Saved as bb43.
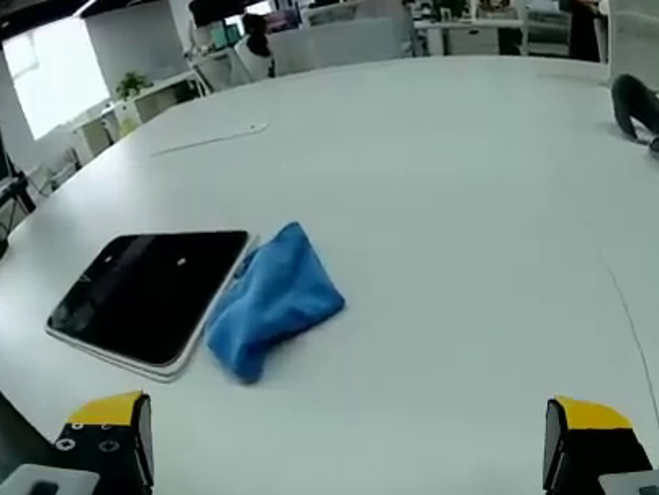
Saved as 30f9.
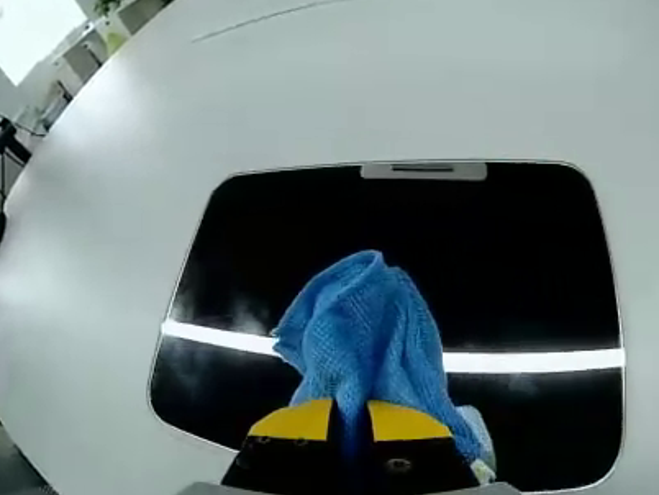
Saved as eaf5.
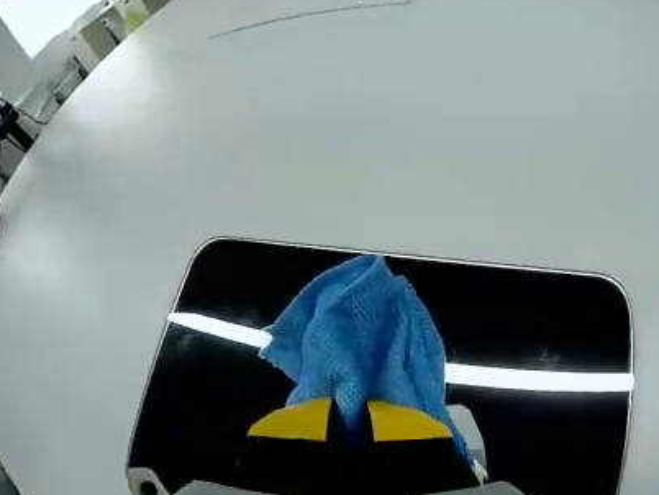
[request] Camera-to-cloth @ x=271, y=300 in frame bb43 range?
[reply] 0.227 meters
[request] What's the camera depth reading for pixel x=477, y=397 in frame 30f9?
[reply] 0.119 meters
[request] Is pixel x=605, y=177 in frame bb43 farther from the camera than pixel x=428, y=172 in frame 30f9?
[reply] yes
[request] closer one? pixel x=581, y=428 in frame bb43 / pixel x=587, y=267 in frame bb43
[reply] pixel x=581, y=428 in frame bb43
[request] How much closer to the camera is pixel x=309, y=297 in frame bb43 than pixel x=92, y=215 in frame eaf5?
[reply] 0.037 meters
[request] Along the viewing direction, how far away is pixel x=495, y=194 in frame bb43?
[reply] 0.310 meters
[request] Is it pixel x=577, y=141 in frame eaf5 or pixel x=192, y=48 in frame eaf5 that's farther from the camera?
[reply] pixel x=192, y=48 in frame eaf5
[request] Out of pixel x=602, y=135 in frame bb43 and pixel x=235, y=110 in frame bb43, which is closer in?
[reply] pixel x=602, y=135 in frame bb43
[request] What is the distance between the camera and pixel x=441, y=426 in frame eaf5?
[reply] 0.087 meters
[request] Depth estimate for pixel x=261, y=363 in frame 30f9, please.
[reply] 0.156 meters
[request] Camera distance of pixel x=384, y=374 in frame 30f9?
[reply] 0.110 meters
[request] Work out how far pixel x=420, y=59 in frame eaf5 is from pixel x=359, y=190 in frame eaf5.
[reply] 0.149 meters
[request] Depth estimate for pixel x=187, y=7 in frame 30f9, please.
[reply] 0.722 meters
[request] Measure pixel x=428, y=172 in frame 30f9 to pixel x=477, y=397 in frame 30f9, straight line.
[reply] 0.119 meters
